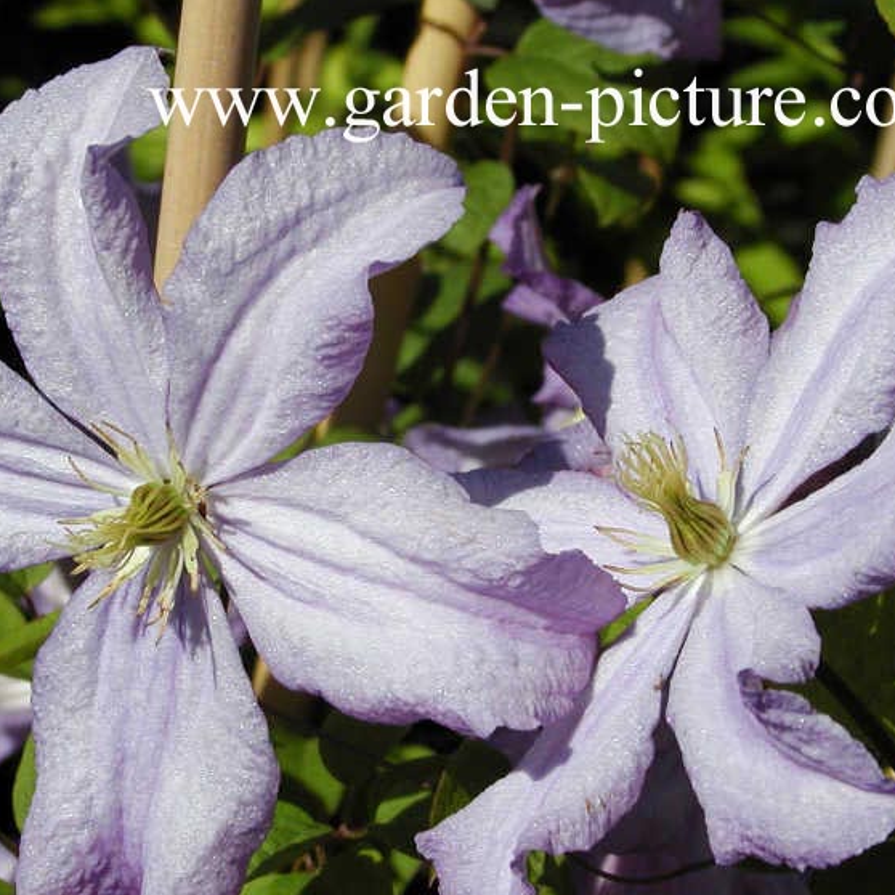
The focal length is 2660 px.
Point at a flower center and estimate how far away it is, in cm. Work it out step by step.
Pixel: (143, 526)
Edge pixels: (129, 435), (159, 631)
Size in the image = √((159 − 129)² + (631 − 435)²) = 198 px
Physical size ≈ 2.8 cm
Depth = focal length × physical size ÷ size in the image = 2660 × 2.8 ÷ 198 = 37.6 cm
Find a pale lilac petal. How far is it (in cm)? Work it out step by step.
Pixel: (406, 592)
Edge pixels: (210, 509), (589, 666)
Size in the image = √((589 − 210)² + (666 − 509)²) = 410 px
Physical size ≈ 5.4 cm
Depth = focal length × physical size ÷ size in the image = 2660 × 5.4 ÷ 410 = 35.0 cm
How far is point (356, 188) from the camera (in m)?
0.356
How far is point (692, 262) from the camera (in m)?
0.379
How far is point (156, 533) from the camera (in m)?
0.374
